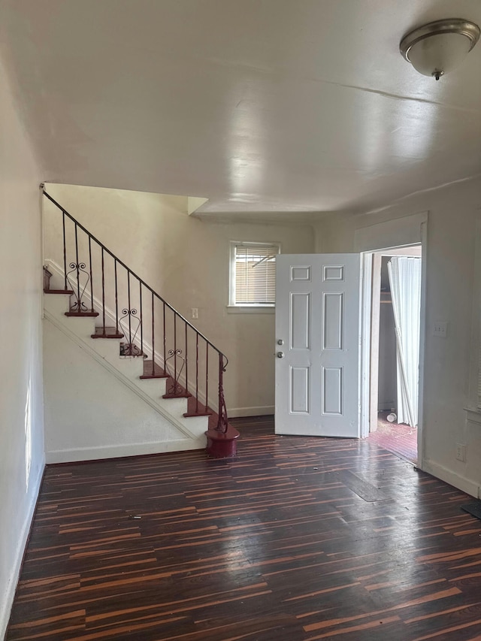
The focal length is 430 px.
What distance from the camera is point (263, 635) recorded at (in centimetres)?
188

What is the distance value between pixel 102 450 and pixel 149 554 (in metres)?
1.62

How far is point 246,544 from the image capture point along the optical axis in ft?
8.44

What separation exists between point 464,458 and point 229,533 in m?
1.95

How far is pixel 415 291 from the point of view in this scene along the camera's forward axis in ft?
17.1

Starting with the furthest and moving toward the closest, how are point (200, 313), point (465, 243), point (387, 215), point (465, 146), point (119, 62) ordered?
point (200, 313) > point (387, 215) > point (465, 243) > point (465, 146) > point (119, 62)

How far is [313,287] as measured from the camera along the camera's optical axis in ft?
15.2

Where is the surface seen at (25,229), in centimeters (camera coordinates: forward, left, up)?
(259, 131, 55)

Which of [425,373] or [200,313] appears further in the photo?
[200,313]

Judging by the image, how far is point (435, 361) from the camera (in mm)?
3625

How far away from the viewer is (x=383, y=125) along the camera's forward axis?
2.33m

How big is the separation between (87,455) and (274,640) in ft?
8.31

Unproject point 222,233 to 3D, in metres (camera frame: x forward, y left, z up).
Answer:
(5.20, 0.22, 1.06)

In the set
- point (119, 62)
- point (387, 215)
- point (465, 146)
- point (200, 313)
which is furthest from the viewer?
point (200, 313)

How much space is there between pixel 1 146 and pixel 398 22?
1.61 m

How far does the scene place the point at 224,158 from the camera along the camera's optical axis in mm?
2875

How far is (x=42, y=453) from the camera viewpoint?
3539mm

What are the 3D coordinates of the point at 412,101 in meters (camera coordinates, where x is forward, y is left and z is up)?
(2.04, -0.82, 1.05)

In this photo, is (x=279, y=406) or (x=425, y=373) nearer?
(x=425, y=373)

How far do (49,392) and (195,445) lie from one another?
144 centimetres

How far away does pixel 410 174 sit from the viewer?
10.6 feet

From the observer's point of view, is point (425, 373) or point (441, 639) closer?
point (441, 639)

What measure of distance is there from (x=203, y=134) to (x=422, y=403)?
2883 mm
